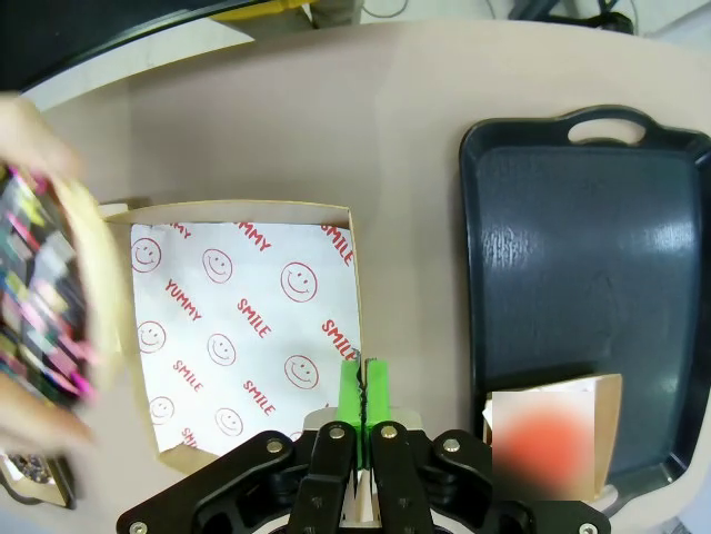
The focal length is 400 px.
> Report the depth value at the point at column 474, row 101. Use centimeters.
roughly 30.3 centimeters
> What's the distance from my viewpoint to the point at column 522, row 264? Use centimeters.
roughly 31.7 centimeters
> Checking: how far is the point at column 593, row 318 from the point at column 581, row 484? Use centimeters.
roughly 16.8 centimeters
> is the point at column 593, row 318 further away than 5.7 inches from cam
yes
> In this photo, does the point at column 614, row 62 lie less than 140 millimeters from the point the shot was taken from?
no
